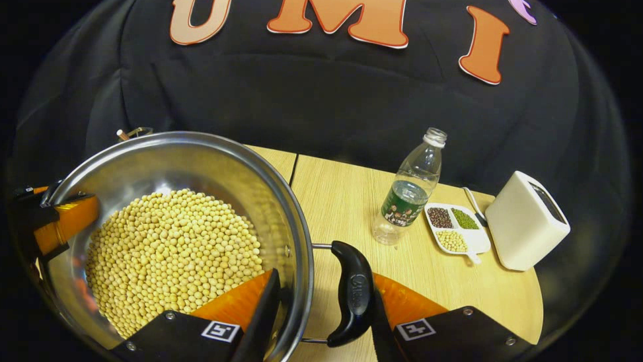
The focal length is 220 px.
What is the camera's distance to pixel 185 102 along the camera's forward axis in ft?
1.651

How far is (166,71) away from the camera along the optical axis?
0.423 meters

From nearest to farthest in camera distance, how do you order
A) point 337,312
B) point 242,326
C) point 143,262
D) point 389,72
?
point 242,326 < point 143,262 < point 337,312 < point 389,72

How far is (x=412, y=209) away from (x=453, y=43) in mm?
546

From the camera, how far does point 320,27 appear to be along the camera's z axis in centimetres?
40.2

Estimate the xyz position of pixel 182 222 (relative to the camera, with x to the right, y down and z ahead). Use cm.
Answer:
(-13.5, 4.6, 17.0)

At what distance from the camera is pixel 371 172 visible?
59.0 cm

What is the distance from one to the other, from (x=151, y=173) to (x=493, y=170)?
0.980 meters

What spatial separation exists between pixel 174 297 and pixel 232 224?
0.100m

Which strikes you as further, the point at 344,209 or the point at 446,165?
the point at 446,165

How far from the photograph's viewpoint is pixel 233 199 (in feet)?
0.664

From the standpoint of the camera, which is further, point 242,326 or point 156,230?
point 156,230

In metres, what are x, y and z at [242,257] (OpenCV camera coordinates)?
(-0.070, 0.077, 0.167)

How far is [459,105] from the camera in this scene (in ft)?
1.653

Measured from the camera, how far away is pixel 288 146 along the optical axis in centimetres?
63.4

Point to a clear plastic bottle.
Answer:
(410, 189)

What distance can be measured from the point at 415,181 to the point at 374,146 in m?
0.397

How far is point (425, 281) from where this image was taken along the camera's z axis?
288mm

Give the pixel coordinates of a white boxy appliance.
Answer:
(526, 220)
